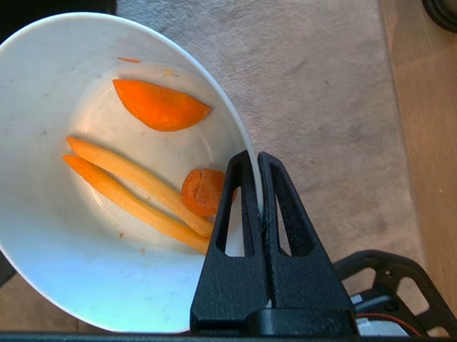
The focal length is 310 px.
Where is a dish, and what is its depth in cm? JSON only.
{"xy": [43, 143], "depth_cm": 14.4}
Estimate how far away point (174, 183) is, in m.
0.156
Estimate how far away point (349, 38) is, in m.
0.693
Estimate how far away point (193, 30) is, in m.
0.714
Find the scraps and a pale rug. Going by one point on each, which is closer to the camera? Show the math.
Scraps: pixel (157, 107), depth ≈ 13.9 cm
Pale rug: pixel (315, 86), depth ≈ 71.9 cm
Depths: 13.9 < 71.9
Answer: scraps
